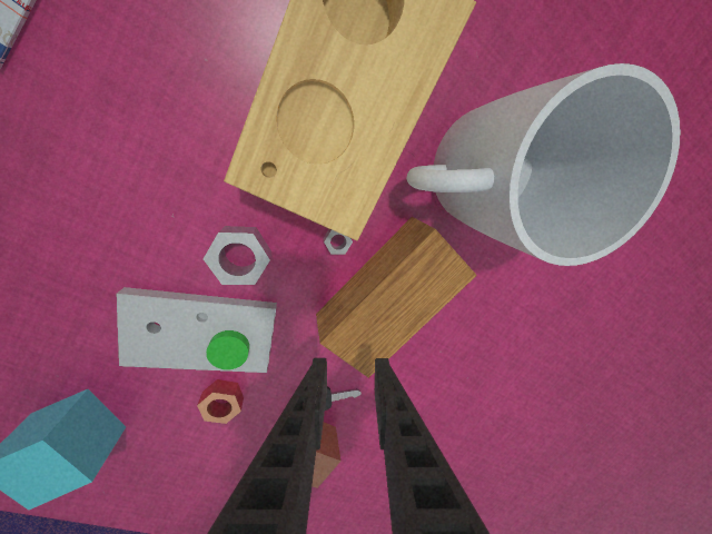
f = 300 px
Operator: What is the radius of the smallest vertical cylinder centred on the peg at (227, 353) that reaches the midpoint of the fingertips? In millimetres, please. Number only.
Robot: 74
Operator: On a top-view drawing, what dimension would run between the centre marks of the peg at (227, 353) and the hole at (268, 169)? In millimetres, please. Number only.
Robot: 121
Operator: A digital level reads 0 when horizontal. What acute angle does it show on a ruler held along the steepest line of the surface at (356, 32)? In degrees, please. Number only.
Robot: 0
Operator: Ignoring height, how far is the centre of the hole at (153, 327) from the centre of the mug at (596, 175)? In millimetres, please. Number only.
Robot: 238
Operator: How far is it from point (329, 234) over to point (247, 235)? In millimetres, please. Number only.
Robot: 49
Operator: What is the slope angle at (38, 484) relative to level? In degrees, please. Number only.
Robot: 0
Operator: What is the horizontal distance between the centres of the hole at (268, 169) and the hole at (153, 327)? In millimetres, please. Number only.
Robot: 125
